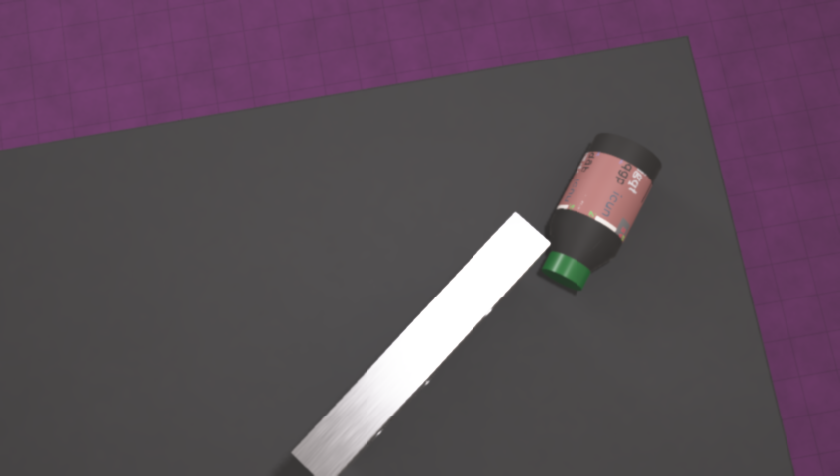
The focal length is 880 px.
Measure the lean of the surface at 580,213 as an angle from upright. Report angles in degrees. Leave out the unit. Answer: 65
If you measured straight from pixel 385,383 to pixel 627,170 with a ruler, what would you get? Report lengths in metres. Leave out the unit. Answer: 0.233
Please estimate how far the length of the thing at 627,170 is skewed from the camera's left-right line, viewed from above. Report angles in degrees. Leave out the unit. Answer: 61
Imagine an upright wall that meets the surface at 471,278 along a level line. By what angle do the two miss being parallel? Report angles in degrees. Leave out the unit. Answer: 90
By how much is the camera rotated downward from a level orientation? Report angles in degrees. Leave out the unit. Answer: 80
